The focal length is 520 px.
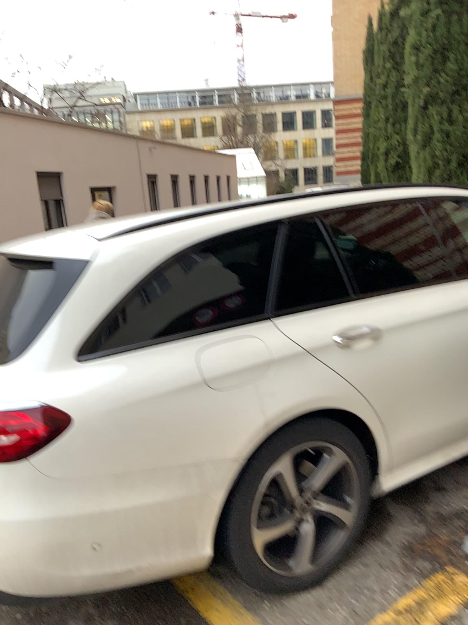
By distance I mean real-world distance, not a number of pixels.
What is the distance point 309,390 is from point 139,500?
0.68 meters

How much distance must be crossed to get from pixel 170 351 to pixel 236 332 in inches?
9.8

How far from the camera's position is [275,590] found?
1.89 m

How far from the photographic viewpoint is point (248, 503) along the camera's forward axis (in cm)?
176

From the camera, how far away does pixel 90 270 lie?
67.1 inches

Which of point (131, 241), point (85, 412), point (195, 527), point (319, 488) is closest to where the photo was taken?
point (85, 412)

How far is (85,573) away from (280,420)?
765mm

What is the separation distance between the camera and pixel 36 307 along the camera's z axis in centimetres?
166

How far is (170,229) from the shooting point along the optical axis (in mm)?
1894

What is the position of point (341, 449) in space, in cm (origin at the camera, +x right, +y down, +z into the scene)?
(41, 54, 196)

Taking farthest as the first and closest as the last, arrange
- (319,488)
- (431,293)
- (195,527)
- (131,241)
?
1. (431,293)
2. (319,488)
3. (131,241)
4. (195,527)

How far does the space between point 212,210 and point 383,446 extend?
3.78 ft

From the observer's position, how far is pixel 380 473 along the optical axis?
2.11 metres

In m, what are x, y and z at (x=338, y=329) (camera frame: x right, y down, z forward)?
(0.40, 0.09, 1.95)

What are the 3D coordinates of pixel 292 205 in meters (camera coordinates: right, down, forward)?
(0.25, -0.41, 2.13)

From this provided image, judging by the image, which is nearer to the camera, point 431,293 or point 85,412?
point 85,412

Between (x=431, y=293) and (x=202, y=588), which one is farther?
(x=431, y=293)

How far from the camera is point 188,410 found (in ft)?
5.36

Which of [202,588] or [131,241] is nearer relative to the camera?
[131,241]

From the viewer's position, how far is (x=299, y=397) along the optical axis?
5.93 ft

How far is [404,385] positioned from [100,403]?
1.21 m

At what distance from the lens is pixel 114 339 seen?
5.49 ft

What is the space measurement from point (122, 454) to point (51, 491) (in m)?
0.22
